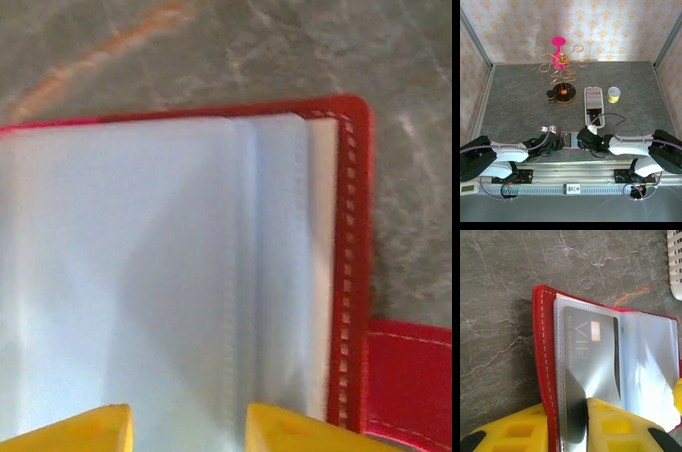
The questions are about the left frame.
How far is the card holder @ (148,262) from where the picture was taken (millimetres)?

roughly 98 mm

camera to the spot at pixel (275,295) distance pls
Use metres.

roughly 0.092 m

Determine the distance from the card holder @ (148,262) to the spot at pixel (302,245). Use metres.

roughly 0.031 m

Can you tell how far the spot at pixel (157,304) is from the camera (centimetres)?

roughly 9.7 cm

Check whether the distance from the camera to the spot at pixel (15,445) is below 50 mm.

no

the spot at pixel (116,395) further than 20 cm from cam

no

